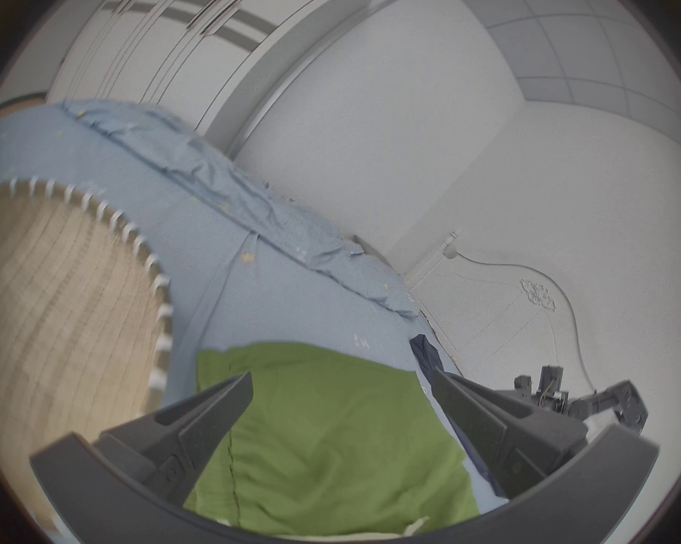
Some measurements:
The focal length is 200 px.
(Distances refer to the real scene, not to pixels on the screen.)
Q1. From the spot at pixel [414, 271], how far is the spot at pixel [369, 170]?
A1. 86 cm

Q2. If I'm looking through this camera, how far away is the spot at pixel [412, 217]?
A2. 173 cm

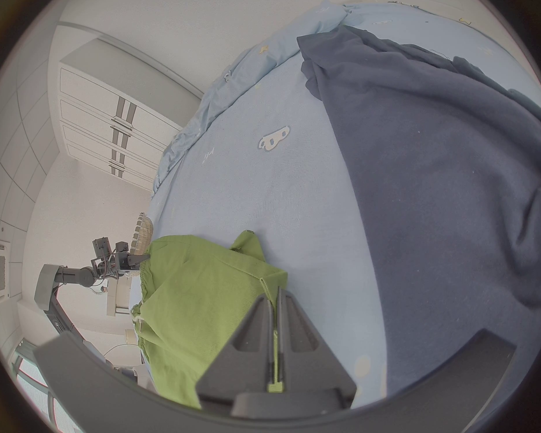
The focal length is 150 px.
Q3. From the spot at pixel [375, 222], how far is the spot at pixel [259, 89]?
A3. 40 cm

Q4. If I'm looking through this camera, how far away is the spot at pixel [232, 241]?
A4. 17 cm

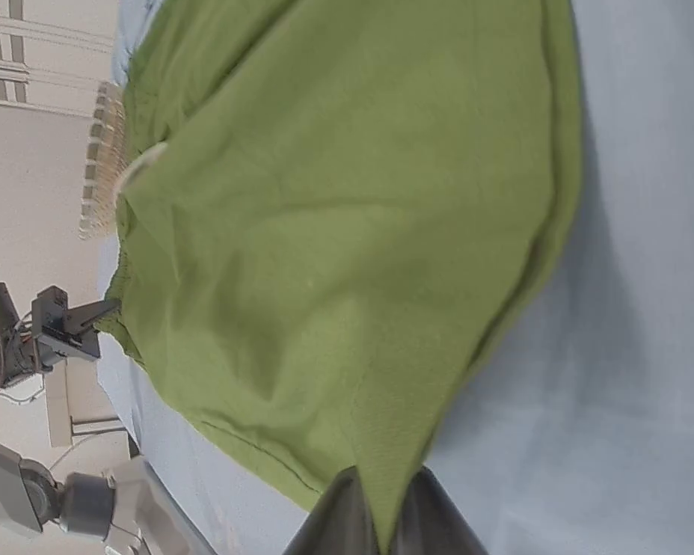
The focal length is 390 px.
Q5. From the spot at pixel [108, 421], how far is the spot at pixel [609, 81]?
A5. 377 cm

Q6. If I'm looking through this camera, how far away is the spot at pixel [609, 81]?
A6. 7 cm

